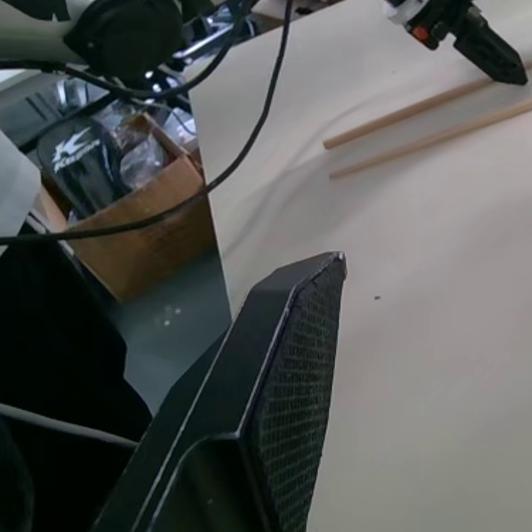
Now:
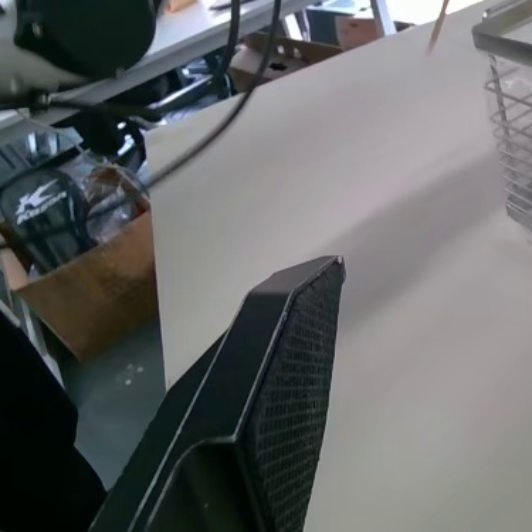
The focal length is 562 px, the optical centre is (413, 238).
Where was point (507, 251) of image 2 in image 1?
out of view
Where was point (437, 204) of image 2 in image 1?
[484, 126]
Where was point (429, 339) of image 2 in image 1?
[483, 248]
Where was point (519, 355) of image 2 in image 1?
out of view
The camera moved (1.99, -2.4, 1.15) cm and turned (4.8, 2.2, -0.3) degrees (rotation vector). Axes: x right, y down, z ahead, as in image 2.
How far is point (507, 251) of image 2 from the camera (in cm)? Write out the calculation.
In image 1: out of view, so can't triangulate
Depth ~ 36.3 cm
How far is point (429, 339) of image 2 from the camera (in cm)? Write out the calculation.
In image 1: (483, 248)
Lens distortion: small
Without the rotation = (483, 248) rotated by (-4.8, -2.2, 0.3) degrees = (461, 295)
Parallax in y = 295 - 339 = -44 px
Pixels from centre = 295 - 238 = 57 px
Depth = (focal length * move down - pixels from centre * move ahead) / parallax = (562 * (-2.4) - 57 * 1.15) / (-44) = (-1348.8 - 65.55) / (-44) = -1414.35 / (-44) = 32.1 cm
